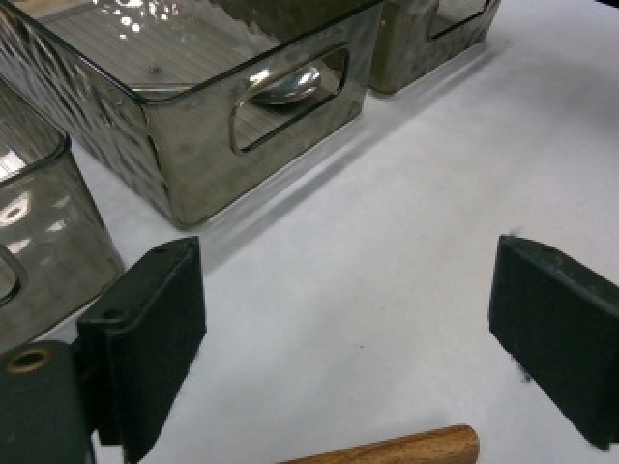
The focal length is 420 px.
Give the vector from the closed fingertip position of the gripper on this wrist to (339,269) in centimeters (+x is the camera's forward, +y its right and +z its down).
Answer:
(9.0, 0.3, 1.1)

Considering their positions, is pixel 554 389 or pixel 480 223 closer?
pixel 554 389

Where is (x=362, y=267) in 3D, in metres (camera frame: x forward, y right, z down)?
(0.204, 0.026, 0.017)

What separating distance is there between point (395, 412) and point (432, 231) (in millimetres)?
97

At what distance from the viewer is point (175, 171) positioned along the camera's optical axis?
0.179 meters

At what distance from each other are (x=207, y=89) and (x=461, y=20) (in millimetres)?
236

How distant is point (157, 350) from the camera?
7.4cm

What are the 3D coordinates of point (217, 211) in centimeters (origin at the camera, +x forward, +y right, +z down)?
(21.6, -4.7, -1.0)

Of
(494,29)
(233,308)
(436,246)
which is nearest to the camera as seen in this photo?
(233,308)

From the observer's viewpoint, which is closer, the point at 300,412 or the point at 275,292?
the point at 300,412

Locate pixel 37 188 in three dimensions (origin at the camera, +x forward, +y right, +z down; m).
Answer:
(0.133, -0.086, -0.014)

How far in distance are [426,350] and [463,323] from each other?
0.92 inches

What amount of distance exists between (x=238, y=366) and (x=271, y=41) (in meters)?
0.244

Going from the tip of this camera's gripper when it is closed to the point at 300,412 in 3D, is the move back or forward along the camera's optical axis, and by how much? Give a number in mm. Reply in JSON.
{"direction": "forward", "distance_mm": 48}

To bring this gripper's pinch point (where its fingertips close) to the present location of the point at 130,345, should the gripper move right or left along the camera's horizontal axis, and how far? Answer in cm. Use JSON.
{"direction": "left", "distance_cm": 3.9}

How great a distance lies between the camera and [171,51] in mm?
312

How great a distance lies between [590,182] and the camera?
254mm

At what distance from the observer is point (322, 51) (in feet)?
0.664

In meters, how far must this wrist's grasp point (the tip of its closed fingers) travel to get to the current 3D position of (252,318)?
0.085

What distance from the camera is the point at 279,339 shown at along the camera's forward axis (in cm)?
17.9

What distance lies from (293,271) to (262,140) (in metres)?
0.067

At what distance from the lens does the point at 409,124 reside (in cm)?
27.8

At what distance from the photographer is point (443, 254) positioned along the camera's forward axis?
21.3 cm

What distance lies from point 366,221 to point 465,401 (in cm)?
9.8

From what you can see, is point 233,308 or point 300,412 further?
point 233,308

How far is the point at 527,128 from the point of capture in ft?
0.929

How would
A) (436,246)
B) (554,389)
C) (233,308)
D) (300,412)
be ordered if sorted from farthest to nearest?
(436,246) > (233,308) > (300,412) > (554,389)
